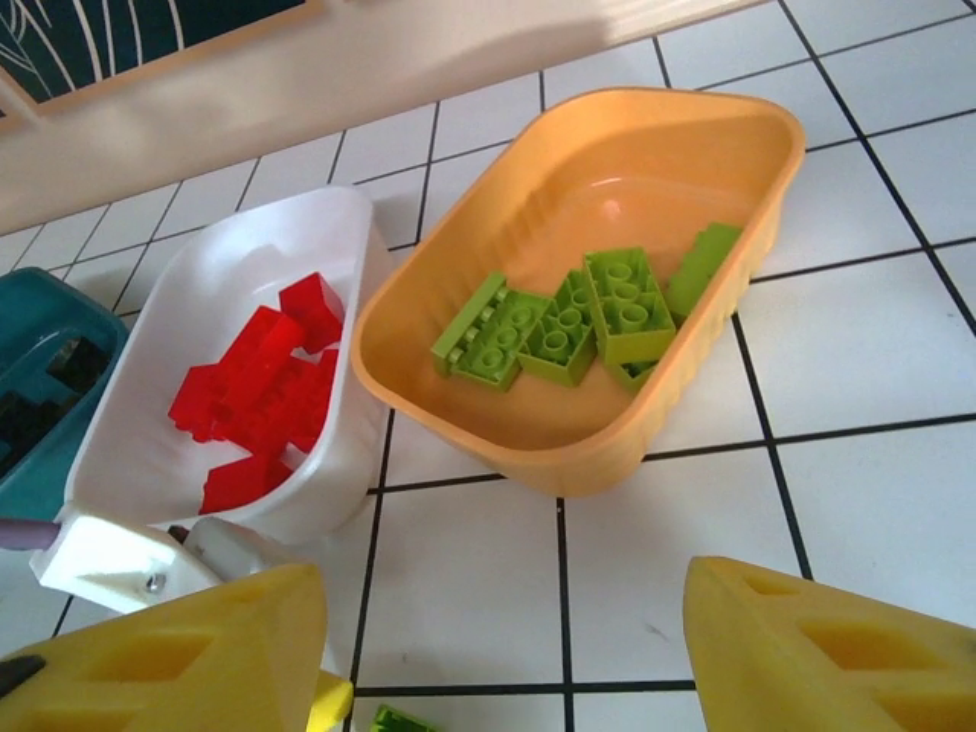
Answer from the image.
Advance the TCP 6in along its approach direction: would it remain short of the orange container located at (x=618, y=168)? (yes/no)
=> yes
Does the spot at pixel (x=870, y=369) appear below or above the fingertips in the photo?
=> above
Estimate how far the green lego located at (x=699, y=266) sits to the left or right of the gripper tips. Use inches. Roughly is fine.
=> right by 4in
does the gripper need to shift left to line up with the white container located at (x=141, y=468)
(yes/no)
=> yes
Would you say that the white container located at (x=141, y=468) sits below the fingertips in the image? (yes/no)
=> no
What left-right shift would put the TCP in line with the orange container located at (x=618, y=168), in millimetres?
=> right by 83mm
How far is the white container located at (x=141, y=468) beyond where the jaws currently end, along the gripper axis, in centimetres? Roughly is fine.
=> 23cm
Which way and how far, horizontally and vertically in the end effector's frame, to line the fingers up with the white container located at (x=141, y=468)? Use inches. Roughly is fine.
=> left by 8in / down by 5in
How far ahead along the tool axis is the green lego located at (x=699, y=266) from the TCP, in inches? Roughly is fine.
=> 9in
